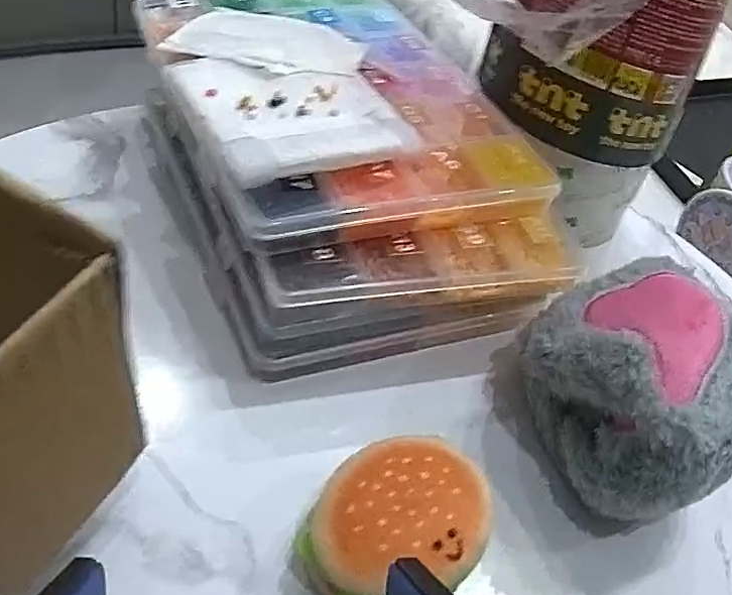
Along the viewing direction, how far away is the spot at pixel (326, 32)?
Approximately 32.5 centimetres
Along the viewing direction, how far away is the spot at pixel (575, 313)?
Approximately 24.9 centimetres
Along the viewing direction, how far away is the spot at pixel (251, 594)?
Approximately 21.2 centimetres
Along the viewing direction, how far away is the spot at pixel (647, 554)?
Approximately 25.2 centimetres
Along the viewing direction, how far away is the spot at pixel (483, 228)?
Approximately 28.3 centimetres
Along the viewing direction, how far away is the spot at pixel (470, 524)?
Approximately 21.0 centimetres
